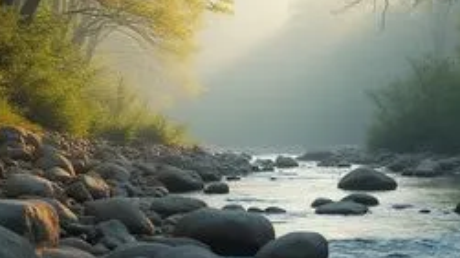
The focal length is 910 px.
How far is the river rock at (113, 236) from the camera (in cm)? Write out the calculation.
Opposite edges: (99, 241), (129, 230)
Physical span ≈ 25.6 cm
Apparent span = √((129 - 99)² + (241 - 230)²) = 32 px
Distance = focal length · physical span / apparent span = 910 · 25.6 / 32 = 728.0 cm
